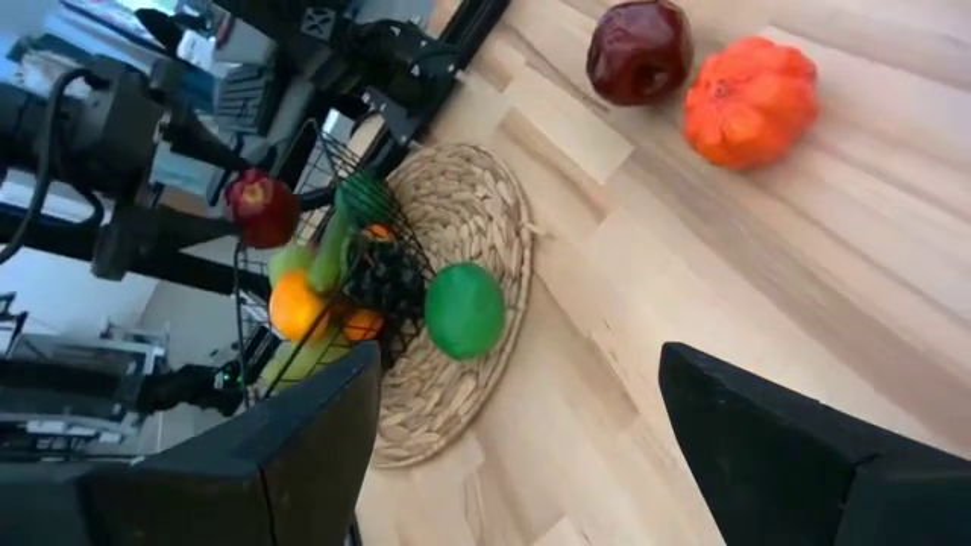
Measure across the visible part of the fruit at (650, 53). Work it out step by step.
Real size ≈ 7.5 cm
Opposite edges: (587, 53), (692, 53)
Apparent size = 692 - 587 = 105 px
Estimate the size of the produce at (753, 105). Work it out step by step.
Real size ≈ 7.5 cm
Opposite edges: (704, 63), (795, 141)
Apparent size = √((795 - 704)² + (141 - 63)²) = 120 px
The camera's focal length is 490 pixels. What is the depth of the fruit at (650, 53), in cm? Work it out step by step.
Depth = focal length × real size / apparent size = 490 × 7.5 / 105 = 35.0 cm
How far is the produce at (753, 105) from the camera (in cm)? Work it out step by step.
Depth = focal length × real size / apparent size = 490 × 7.5 / 120 = 30.6 cm
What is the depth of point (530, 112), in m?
0.51
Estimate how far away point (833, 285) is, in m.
0.28
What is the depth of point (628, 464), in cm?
33.6
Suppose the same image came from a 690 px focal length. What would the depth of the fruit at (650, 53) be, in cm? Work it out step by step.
Depth = focal length × real size / apparent size = 690 × 7.5 / 105 = 49.3 cm
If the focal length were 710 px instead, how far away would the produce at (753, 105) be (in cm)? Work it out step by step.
Depth = focal length × real size / apparent size = 710 × 7.5 / 120 = 44.4 cm
